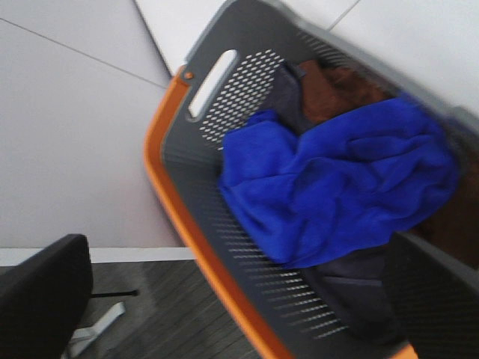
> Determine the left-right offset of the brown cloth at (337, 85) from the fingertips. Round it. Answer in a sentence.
For the fingers to line up with the brown cloth at (337, 85), the hand should shift 0.14 m right.
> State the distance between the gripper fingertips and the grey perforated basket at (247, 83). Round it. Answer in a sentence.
Measured from the fingertips, the grey perforated basket at (247, 83) is 0.44 m away.
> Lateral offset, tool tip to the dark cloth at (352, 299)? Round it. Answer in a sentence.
The TCP must translate sideways to align with the dark cloth at (352, 299), by 0.13 m right.
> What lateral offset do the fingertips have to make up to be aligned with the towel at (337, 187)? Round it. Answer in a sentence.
The side offset from the fingertips to the towel at (337, 187) works out to 0.12 m right.
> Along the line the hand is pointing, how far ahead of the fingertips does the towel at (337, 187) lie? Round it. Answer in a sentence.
Moving straight along its axis, the tool tip reaches the level of the towel at (337, 187) after 0.29 m.
